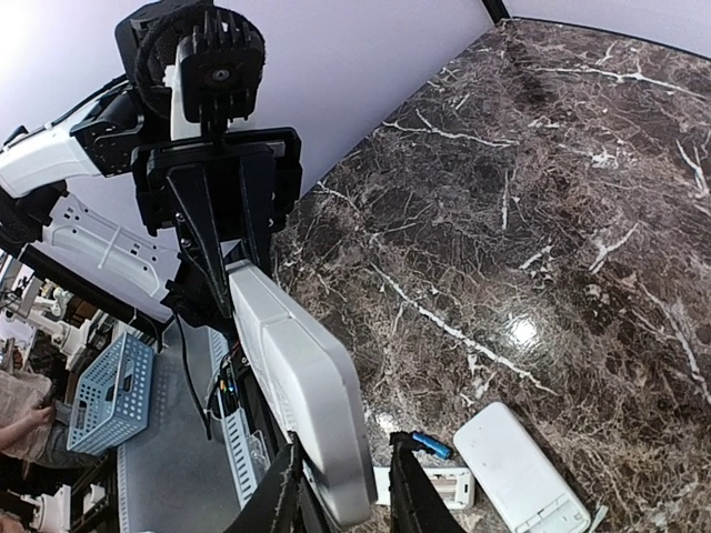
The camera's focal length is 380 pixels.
How far away does pixel (x=468, y=116) sit from the point where this was shot? Answer: Around 51.6 centimeters
How far away does pixel (x=122, y=166) sit from the point where this was shot? Answer: Around 27.2 centimeters
How far away does pixel (x=354, y=63) sit from the point where this was shot? Answer: Around 62.6 centimeters
